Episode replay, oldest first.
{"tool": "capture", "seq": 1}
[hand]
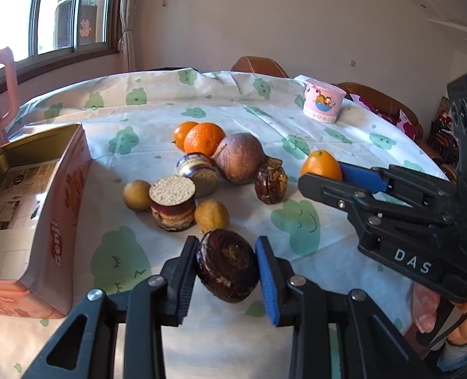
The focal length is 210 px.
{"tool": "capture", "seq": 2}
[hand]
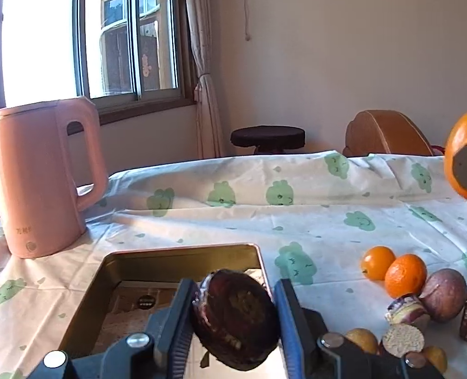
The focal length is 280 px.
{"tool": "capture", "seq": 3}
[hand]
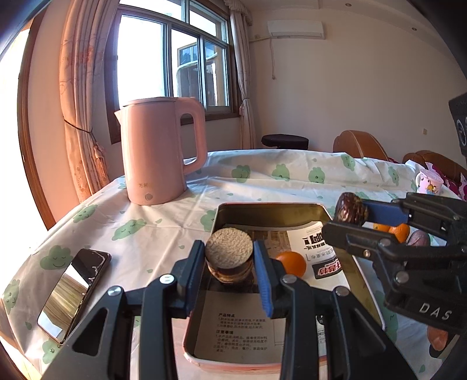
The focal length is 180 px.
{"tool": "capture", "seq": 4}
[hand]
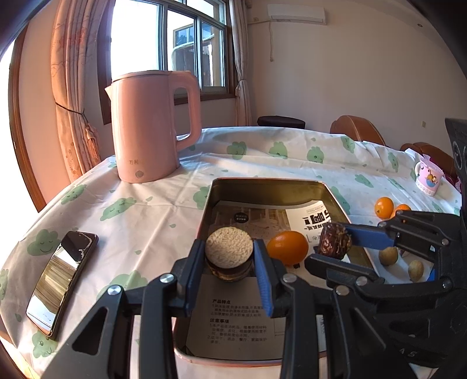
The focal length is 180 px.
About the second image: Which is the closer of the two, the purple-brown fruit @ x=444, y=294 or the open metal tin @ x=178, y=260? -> The purple-brown fruit.
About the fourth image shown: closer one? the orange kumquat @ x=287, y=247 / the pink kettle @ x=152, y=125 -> The orange kumquat.
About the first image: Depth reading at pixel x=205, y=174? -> 167 millimetres.
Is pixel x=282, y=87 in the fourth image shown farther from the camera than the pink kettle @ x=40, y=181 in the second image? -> Yes.
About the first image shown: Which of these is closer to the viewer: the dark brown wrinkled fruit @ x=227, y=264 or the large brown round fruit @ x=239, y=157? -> The dark brown wrinkled fruit.
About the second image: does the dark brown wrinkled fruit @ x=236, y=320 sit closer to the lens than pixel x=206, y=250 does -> Yes.
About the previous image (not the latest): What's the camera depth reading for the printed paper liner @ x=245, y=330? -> 129 millimetres.
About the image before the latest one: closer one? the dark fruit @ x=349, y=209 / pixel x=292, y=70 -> The dark fruit @ x=349, y=209.
